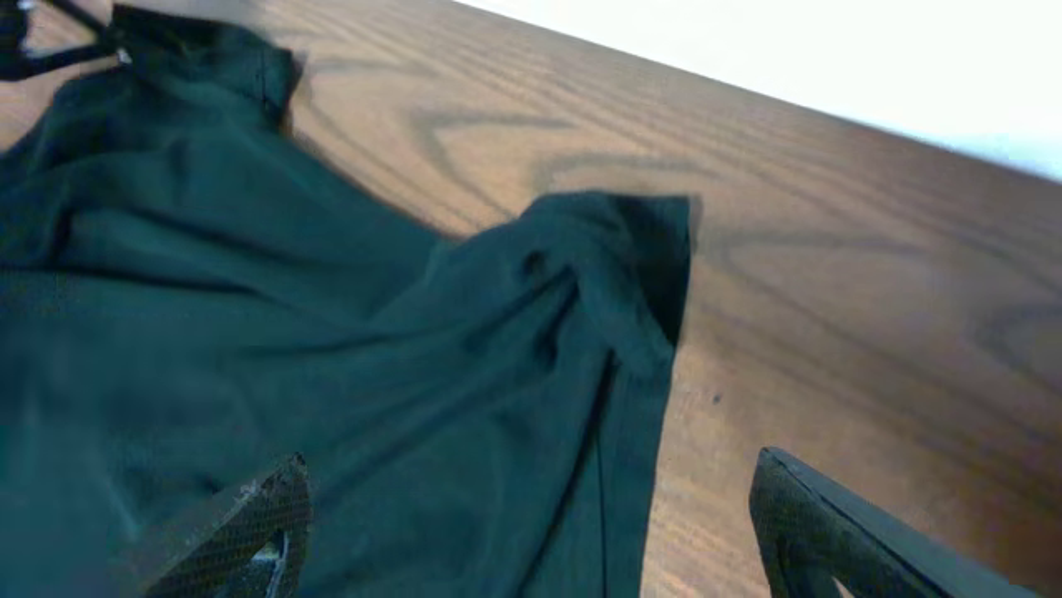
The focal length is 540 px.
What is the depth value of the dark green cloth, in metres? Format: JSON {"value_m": 0.333}
